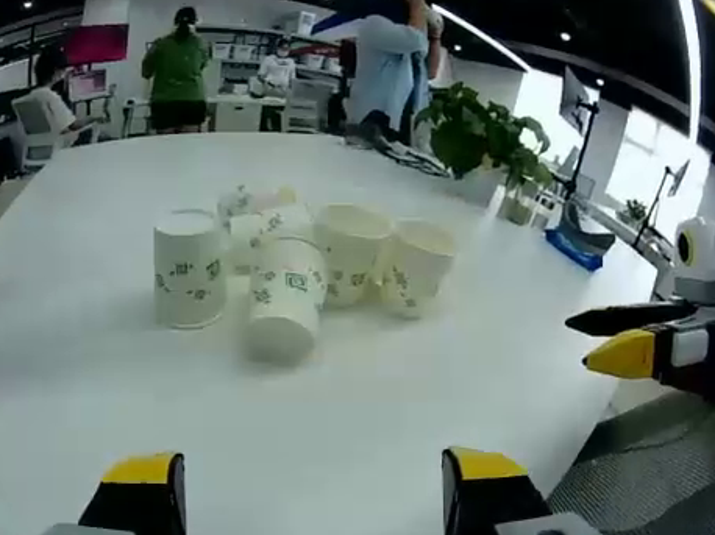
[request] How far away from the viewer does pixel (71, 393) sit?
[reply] 159 mm
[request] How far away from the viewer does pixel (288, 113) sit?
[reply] 2707 mm
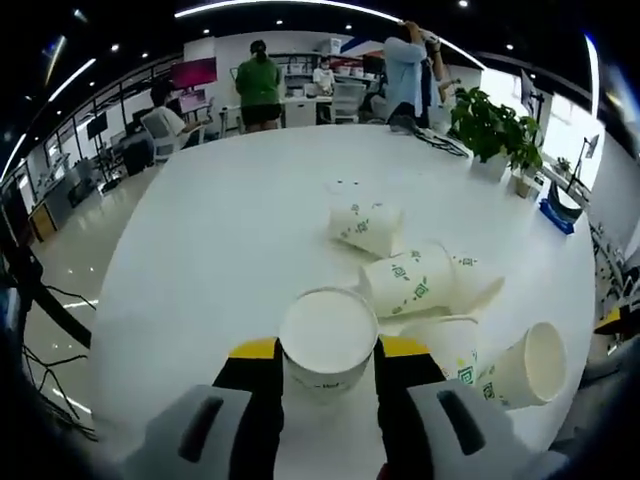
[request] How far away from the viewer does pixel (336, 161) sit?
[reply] 525 mm
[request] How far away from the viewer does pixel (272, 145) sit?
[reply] 633 mm
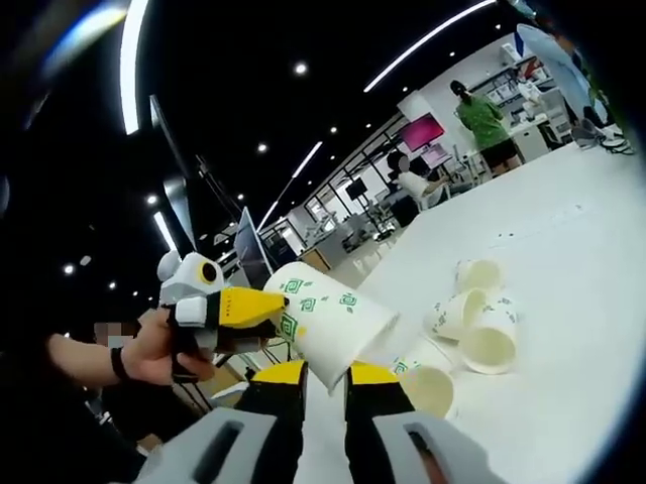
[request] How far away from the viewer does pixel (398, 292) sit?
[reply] 507 mm
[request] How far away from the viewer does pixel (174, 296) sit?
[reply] 183 mm
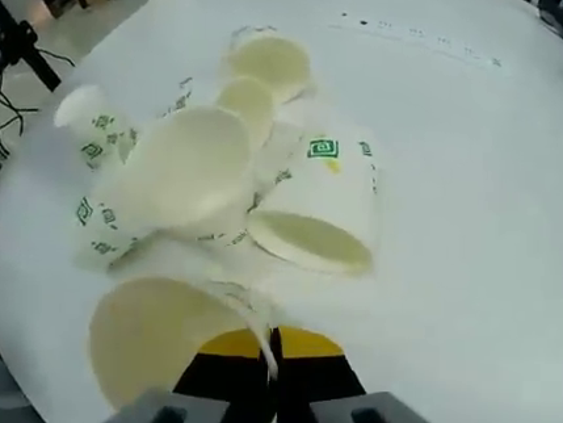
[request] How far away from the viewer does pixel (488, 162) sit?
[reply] 202 mm
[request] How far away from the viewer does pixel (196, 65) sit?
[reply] 301 mm
